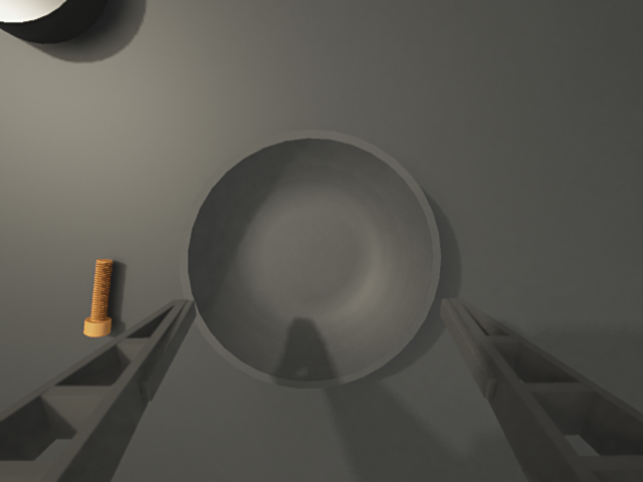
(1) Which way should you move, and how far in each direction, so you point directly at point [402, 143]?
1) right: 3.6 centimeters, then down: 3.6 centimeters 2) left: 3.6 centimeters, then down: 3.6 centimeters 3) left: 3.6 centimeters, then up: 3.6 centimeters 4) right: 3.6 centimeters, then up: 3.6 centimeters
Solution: 4) right: 3.6 centimeters, then up: 3.6 centimeters
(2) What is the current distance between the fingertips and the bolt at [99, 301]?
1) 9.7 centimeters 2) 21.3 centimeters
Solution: 1) 9.7 centimeters
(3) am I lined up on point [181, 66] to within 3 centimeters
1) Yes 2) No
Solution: 2) No
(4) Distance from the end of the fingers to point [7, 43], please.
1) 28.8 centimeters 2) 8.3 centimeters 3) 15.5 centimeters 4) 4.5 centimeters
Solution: 3) 15.5 centimeters
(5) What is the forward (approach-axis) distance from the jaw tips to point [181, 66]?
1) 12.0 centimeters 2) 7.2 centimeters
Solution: 2) 7.2 centimeters
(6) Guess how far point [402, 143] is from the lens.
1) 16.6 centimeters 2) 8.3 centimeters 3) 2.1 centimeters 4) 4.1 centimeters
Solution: 1) 16.6 centimeters
